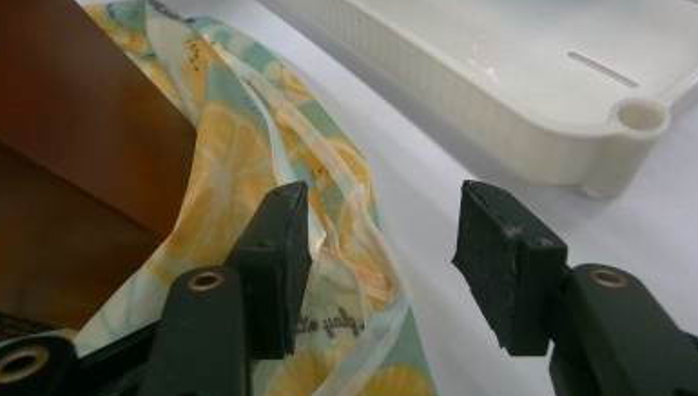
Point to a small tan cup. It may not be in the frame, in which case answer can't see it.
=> can't see it
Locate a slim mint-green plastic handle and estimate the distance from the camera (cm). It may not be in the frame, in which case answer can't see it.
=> can't see it
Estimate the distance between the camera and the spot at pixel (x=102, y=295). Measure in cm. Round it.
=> Approximately 11 cm.
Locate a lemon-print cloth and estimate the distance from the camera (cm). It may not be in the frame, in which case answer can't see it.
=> (x=341, y=257), 11 cm
